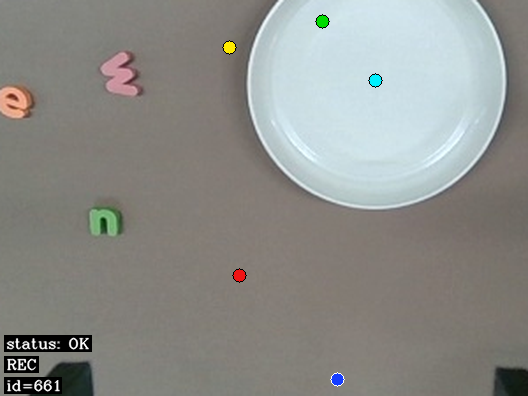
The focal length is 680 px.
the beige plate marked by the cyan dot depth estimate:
52.9 cm
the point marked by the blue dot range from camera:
63.9 cm
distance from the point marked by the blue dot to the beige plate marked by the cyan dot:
28.2 cm
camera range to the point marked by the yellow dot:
53.9 cm
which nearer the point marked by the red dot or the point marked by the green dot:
the point marked by the green dot
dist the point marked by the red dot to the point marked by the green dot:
23.3 cm
